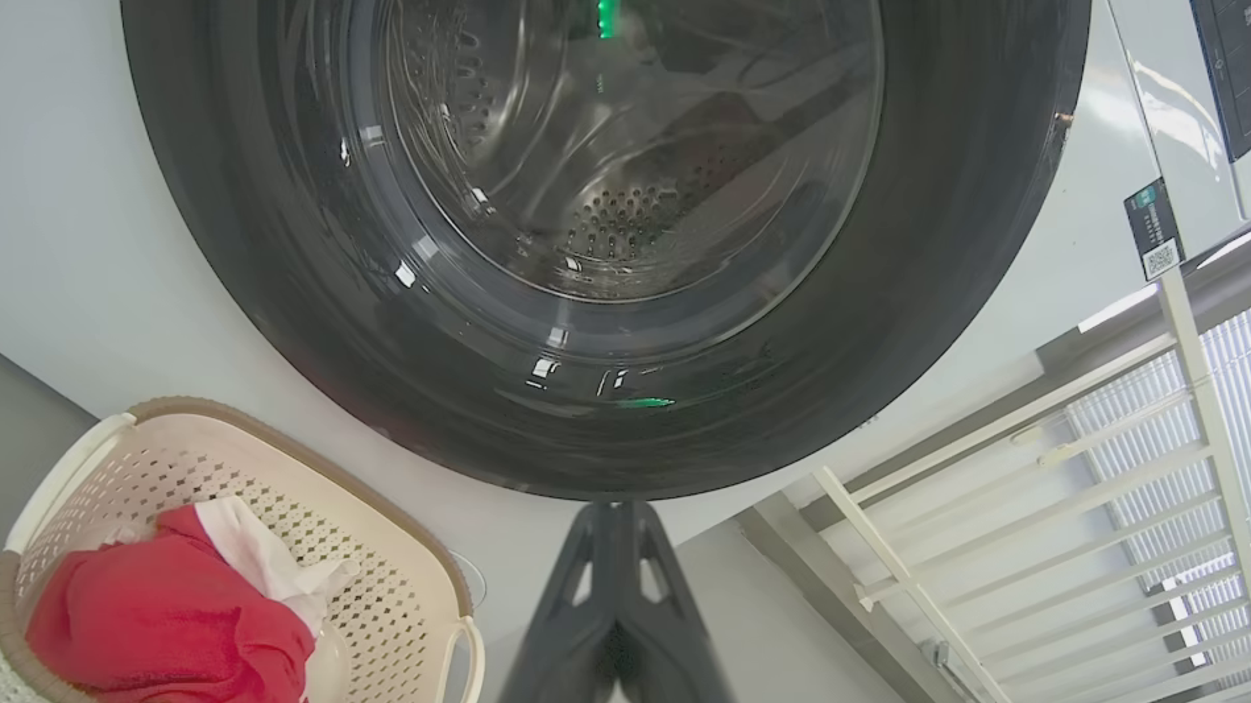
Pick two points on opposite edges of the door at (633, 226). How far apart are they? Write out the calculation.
Actual span ≈ 47.2 cm
Endpoints: (187, 226), (1031, 226)
Span in the image = 1031 - 187 = 844 px
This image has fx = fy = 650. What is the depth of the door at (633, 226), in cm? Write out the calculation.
Distance = focal length · actual span / span in the image = 650 · 47.2 / 844 = 36.4 cm
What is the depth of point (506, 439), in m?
0.444
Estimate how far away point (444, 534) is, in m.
0.549
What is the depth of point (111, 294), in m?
0.425
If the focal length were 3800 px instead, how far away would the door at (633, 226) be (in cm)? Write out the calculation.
Distance = focal length · actual span / span in the image = 3800 · 47.2 / 844 = 212.5 cm
